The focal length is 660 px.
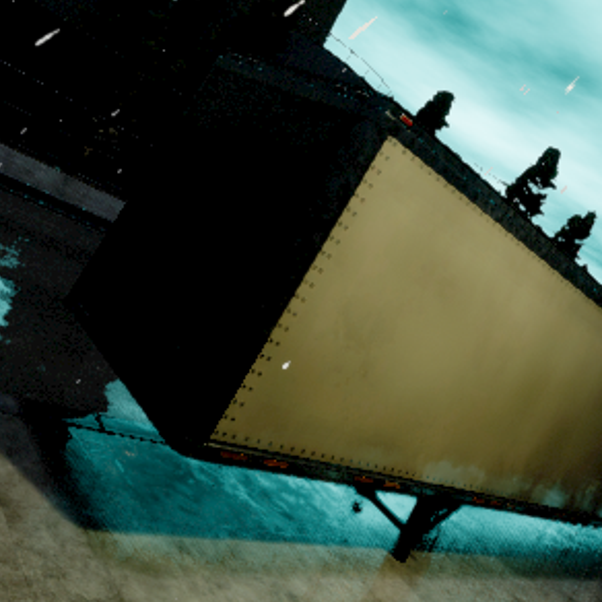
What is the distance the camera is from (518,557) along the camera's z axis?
9595 mm

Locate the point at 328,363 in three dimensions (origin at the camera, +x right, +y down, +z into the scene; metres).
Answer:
(0.27, 0.46, 5.35)

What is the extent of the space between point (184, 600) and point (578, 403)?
526 cm

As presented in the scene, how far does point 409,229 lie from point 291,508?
136 inches

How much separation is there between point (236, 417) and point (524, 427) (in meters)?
3.97

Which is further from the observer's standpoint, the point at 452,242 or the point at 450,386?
the point at 450,386

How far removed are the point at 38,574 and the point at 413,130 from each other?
371cm

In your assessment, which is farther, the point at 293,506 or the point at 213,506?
the point at 293,506

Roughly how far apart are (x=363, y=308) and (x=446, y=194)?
1149 millimetres

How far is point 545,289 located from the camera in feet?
22.0

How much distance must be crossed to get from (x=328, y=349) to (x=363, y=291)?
1.68 ft

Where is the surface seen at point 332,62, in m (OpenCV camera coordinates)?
(2.42, -16.99, 45.29)

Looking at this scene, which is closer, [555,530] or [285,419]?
[285,419]

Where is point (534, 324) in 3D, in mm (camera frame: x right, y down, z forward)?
(2531, 254, 6856)

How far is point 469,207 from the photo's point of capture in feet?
18.1

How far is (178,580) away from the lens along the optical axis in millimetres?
5230

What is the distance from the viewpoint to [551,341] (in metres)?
7.18

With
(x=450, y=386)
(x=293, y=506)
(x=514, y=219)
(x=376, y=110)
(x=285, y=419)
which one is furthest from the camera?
(x=293, y=506)

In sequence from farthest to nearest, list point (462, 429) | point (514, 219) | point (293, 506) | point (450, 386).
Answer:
point (293, 506)
point (462, 429)
point (450, 386)
point (514, 219)

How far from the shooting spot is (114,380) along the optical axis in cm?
894

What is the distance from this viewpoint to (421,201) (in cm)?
517

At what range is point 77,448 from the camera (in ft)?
20.5

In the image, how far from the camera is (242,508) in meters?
6.75
